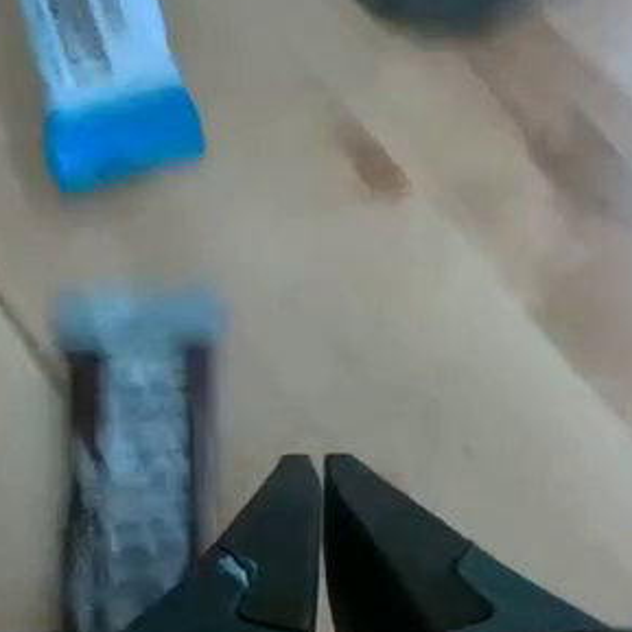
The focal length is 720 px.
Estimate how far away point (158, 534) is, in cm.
13.1
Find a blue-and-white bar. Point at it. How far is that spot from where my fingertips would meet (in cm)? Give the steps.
Where the fingertips would meet: pixel (334, 490), depth ≈ 10.9 cm
Blue-and-white bar: pixel (101, 71), depth ≈ 14.6 cm
Forward = object depth - fingertip depth = 14.6 - 10.9 = 3.7 cm
Right of the fingertips ≈ -4.4 cm
Down from the fingertips ≈ -8.0 cm
Total distance = √(forward² + right² + down²) = √(3.7² + (-4.4)² + (-8.0)²) = 9.9 cm
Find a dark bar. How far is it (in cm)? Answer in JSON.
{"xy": [134, 455], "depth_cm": 13.5}
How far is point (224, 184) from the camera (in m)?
0.15
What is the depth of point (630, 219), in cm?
15.7
